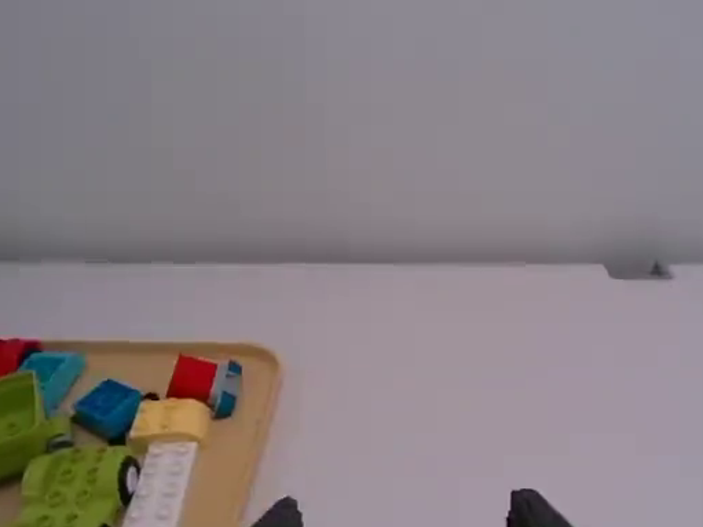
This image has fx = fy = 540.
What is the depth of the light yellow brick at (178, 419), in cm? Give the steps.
Real size ≈ 5.0 cm
Edge pixels: (134, 423), (210, 417)
Size in pixels = √((210 - 134)² + (423 - 417)²) = 76 px
Depth = focal length · real size / size in pixels = 540 · 5.0 / 76 = 35.5 cm
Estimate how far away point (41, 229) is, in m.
0.569
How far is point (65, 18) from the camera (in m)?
0.448
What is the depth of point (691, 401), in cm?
41.8
